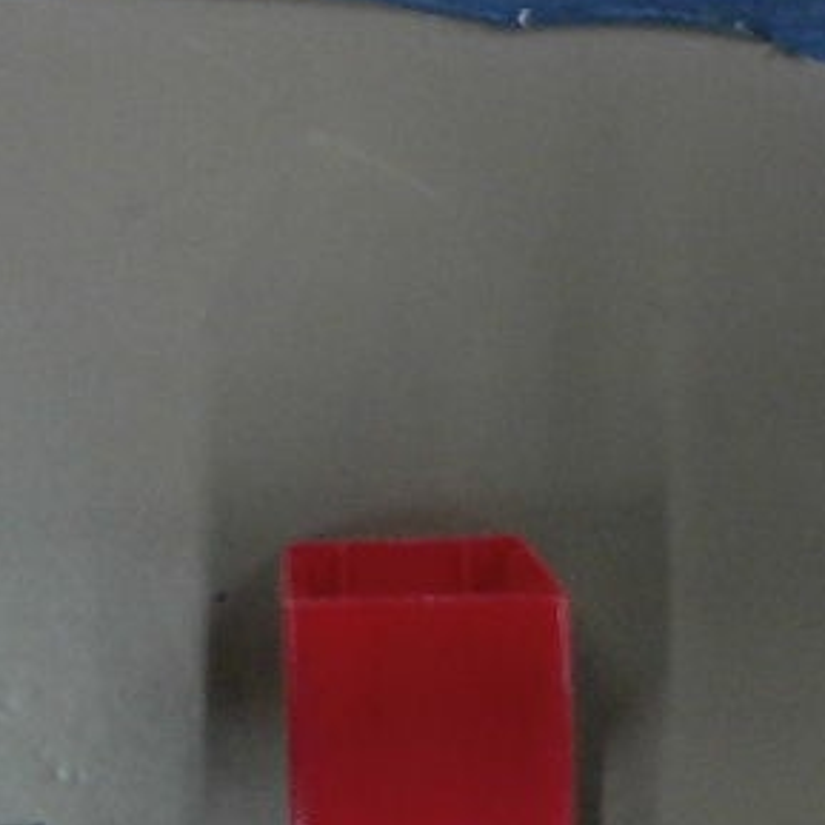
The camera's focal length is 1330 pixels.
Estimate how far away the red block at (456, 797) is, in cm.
14.3
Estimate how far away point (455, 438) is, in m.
0.175
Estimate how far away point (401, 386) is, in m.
0.174
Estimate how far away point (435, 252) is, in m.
0.173
